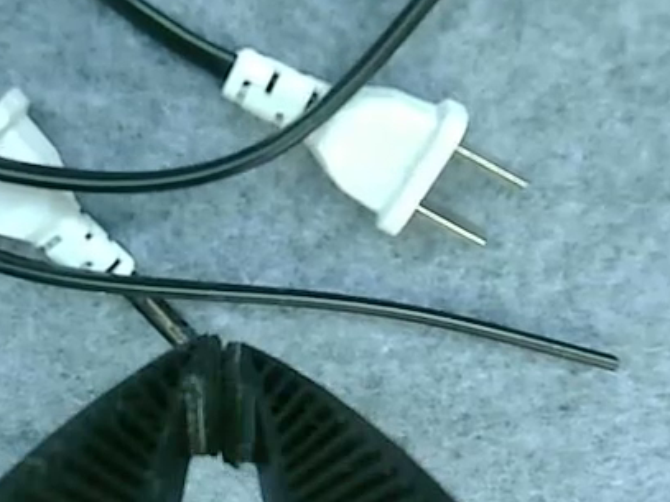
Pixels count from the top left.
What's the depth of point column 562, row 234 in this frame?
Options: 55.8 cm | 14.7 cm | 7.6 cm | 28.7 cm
14.7 cm
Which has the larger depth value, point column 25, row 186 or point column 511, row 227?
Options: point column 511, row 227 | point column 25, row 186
point column 511, row 227
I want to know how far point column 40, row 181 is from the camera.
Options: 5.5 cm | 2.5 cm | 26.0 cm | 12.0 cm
12.0 cm
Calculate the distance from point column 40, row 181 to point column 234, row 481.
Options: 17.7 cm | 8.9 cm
8.9 cm
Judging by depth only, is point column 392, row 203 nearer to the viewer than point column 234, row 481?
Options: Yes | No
Yes
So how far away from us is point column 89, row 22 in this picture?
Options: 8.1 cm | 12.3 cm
12.3 cm
